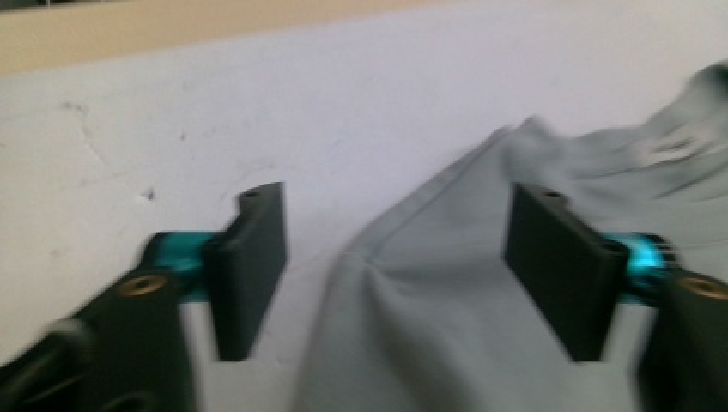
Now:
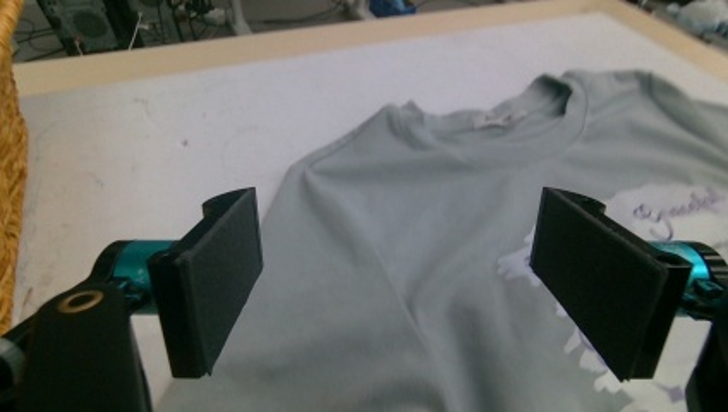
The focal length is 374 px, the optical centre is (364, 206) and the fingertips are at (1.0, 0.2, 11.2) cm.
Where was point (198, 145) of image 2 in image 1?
[173, 200]
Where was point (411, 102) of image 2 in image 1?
[534, 120]
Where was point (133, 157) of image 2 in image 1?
[56, 227]
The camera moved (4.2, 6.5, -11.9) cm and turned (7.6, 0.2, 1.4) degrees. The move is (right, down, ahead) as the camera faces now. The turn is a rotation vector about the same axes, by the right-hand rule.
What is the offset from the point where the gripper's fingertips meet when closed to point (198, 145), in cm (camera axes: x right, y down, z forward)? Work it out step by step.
Same point in image 1: (173, 200)
Lens distortion: small
Corrected for the turn = (173, 200) rotated by (-7.6, -0.2, -1.4) degrees = (170, 255)
Shift in y = 255 - 145 = 110 px
Pixels from centre = 255 - 206 = 49 px
Depth = (focal length × move down - pixels from centre × move ahead) / shift = (374 × 6.5 - 49 × (-11.9)) / 110 = (2431 - (-583.1)) / 110 = 3014.1 / 110 = 27.4 cm
Right of the camera = (x - centre x) × depth / focal length = (198 - 364) × 27.4 / 374 = -12.2 cm
Down from the camera = (y - centre y) × depth / focal length = (145 - 206) × 27.4 / 374 = -4.5 cm
From the fingertips = (right, down, depth) - fingertips = (-12.2, -4.5, 27.4) - (1.0, 0.2, 11.2) = (-13.2, -4.7, 16.2) cm
Between the fingers? no
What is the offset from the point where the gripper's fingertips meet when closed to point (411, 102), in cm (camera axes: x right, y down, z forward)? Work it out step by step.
Same point in image 1: (534, 120)
Lens distortion: small
Corrected for the turn = (534, 120) rotated by (-7.6, -0.2, -1.4) degrees = (527, 167)
Shift in x = 527 - 411 = 116 px
Pixels from centre = 527 - 364 = 163 px
Depth = (focal length × move right - pixels from centre × move ahead) / shift = (374 × 4.2 - 163 × (-11.9)) / 116 = (1570.8 - (-1939.7)) / 116 = 3510.5 / 116 = 30.3 cm
Right of the camera = (x - centre x) × depth / focal length = (411 - 364) × 30.3 / 374 = 3.8 cm
Down from the camera = (y - centre y) × depth / focal length = (102 - 206) × 30.3 / 374 = -8.4 cm
From the fingertips = (right, down, depth) - fingertips = (3.8, -8.4, 30.3) - (1.0, 0.2, 11.2) = (2.8, -8.6, 19.1) cm
Between the fingers? no
